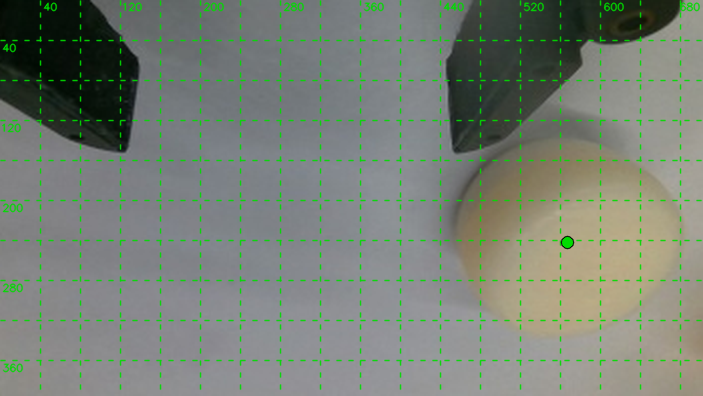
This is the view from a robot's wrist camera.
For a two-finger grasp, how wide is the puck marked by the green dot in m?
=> It's about 0.064 metres across.
